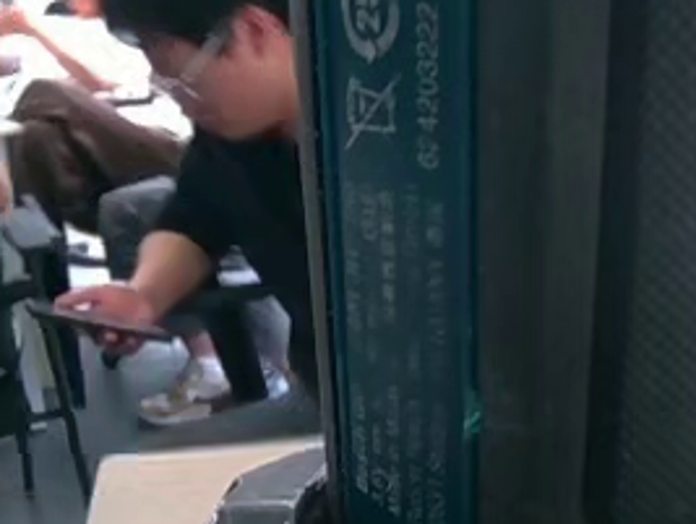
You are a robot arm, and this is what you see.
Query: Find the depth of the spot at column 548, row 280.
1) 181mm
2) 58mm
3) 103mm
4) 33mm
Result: 2
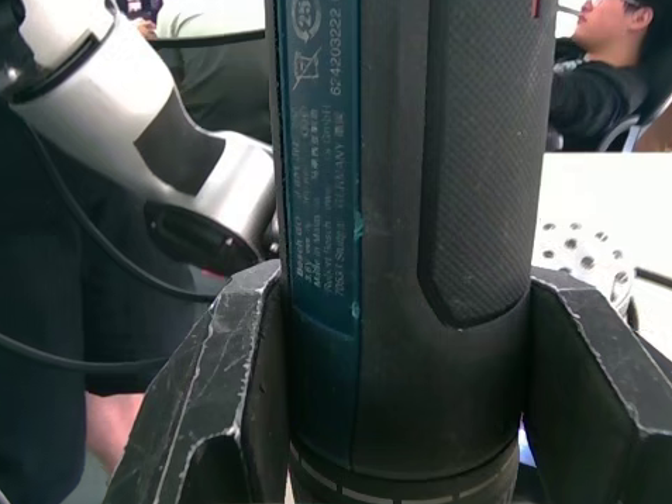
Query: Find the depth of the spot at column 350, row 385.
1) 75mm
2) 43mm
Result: 1
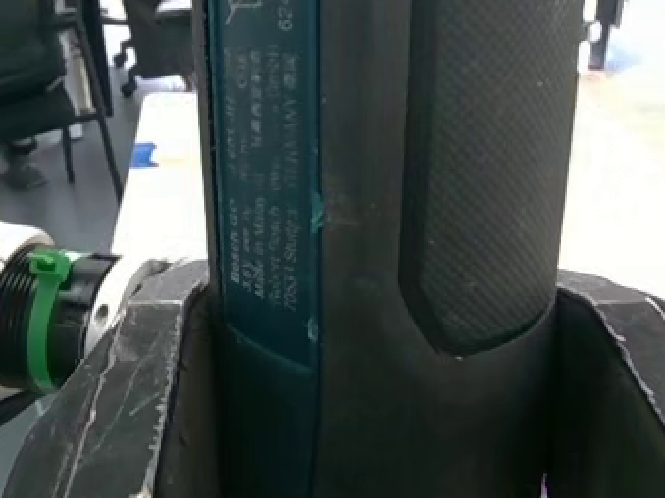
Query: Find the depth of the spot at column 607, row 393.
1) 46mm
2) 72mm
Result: 2
